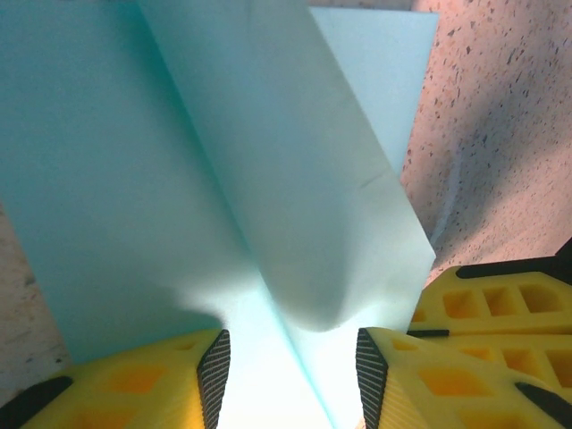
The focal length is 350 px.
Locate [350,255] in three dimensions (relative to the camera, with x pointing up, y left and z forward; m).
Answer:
(-0.010, -0.016, 0.085)

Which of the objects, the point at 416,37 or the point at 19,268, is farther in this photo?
the point at 416,37

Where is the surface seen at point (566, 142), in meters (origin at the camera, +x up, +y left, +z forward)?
(0.048, -0.189, 0.232)

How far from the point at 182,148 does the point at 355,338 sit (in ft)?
0.249

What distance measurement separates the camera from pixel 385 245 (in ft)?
0.289

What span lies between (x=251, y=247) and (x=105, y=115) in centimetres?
4.3

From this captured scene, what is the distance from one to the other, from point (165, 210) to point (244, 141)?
0.020 meters

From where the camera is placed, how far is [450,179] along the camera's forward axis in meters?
0.142

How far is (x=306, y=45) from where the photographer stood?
65mm

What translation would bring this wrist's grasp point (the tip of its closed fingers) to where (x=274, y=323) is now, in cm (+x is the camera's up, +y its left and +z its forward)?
(0.1, 0.5, 1.2)

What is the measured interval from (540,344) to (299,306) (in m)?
0.071

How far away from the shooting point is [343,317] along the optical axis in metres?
0.097

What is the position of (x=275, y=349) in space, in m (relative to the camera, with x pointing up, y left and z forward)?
(-0.044, 0.003, 0.111)

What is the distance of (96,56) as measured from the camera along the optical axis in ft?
0.165

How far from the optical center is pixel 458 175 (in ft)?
0.477

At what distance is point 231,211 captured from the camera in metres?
0.078

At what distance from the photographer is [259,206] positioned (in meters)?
0.074

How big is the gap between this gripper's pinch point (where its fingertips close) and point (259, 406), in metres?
0.043

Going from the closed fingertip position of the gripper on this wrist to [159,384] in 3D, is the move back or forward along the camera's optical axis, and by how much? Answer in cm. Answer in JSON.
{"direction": "back", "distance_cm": 3.3}

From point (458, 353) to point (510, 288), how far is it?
0.189 ft

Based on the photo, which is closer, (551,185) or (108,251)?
(108,251)

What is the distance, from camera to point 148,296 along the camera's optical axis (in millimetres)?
73

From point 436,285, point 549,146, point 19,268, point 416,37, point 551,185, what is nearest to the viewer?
point 19,268

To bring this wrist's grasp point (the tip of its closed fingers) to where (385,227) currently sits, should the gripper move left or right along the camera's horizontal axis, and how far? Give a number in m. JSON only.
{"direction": "right", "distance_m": 0.023}

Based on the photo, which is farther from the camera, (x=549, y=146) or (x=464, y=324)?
(x=549, y=146)

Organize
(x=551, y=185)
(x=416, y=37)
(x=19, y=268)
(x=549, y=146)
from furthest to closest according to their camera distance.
(x=551, y=185)
(x=549, y=146)
(x=416, y=37)
(x=19, y=268)
